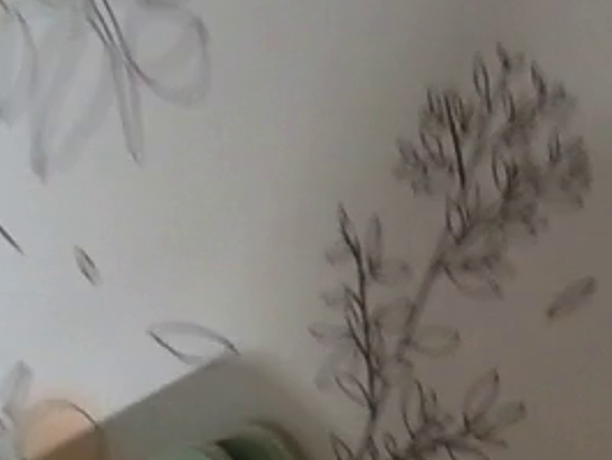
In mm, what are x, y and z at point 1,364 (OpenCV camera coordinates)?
(-36, 16, 115)

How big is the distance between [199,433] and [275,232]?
2.7 cm

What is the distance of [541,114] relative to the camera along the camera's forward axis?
0.084 metres

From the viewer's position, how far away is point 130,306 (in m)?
0.107

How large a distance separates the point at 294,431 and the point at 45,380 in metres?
0.032

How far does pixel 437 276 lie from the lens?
3.61 inches

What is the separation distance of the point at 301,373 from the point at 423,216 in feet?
0.075

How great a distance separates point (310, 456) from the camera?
101 millimetres

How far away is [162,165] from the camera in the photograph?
0.101 meters

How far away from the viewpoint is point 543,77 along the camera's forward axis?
0.084m

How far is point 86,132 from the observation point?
0.104 metres

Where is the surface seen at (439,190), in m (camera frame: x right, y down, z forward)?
(0.013, -0.004, 0.090)

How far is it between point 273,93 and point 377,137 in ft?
0.038

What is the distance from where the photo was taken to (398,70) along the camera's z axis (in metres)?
0.089

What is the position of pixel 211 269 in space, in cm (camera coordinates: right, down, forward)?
(-1.0, 0.4, 10.2)

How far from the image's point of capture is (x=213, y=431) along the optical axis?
0.347 feet

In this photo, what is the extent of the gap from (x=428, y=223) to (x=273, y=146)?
0.018 m

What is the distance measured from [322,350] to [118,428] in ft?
0.095
